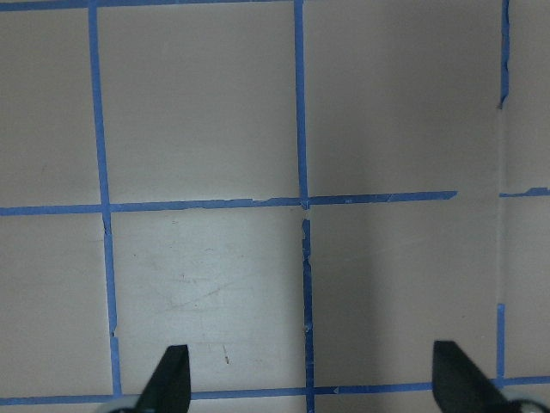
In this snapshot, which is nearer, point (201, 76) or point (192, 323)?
point (201, 76)

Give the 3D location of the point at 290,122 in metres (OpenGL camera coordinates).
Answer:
(0.010, 0.097, -0.473)

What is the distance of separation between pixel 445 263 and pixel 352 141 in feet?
0.62

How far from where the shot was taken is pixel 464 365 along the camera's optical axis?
0.13m

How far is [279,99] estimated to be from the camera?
1.540ft

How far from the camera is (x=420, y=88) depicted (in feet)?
1.54

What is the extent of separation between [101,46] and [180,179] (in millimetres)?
175

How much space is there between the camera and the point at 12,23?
454mm

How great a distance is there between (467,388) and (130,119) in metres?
0.45

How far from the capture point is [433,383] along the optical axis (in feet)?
0.47

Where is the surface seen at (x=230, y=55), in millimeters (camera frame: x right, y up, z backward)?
(-59, 173, -463)

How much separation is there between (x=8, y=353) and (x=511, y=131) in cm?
67.3

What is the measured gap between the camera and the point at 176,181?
479 mm

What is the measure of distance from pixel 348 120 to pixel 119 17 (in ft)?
0.94

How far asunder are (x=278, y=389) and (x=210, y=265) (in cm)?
18.0

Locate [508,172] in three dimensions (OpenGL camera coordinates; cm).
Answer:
(27.3, 4.0, -48.4)

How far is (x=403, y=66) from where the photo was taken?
467 mm

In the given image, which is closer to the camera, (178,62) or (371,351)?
(178,62)

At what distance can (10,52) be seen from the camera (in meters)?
0.46

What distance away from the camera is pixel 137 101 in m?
0.47
